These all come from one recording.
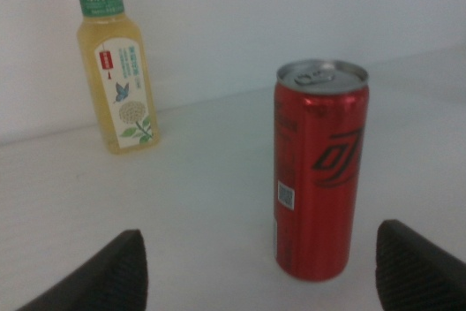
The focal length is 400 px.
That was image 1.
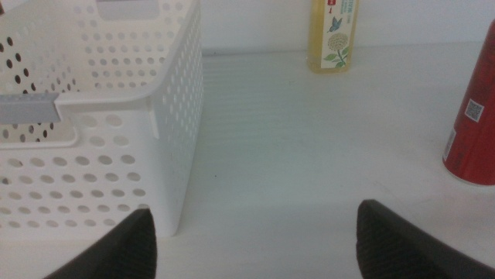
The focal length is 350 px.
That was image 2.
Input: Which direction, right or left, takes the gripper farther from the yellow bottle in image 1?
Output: right
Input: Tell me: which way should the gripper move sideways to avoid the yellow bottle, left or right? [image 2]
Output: left
